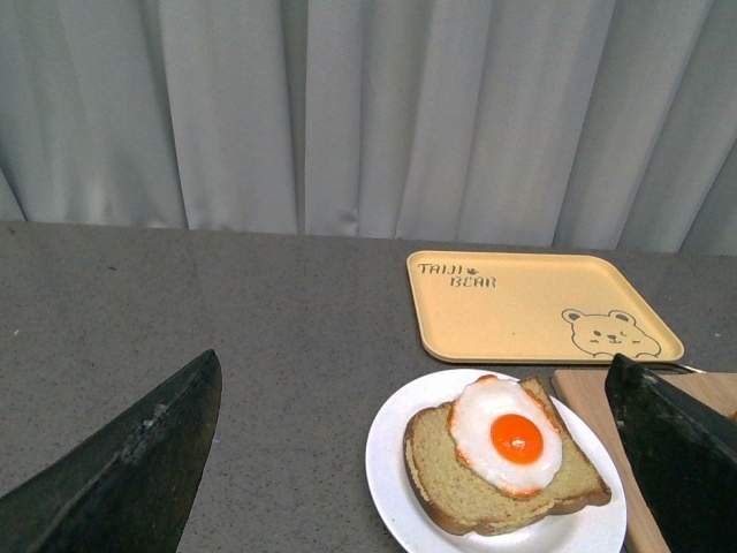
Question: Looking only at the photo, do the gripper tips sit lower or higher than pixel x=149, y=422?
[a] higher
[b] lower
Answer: a

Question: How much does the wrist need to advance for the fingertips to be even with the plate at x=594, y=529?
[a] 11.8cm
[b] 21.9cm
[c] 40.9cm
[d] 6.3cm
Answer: a

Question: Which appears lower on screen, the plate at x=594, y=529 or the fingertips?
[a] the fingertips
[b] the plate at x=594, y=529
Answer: b

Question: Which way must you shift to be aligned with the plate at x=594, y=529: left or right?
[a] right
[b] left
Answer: a

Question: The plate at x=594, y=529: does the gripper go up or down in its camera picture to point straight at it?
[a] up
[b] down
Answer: b

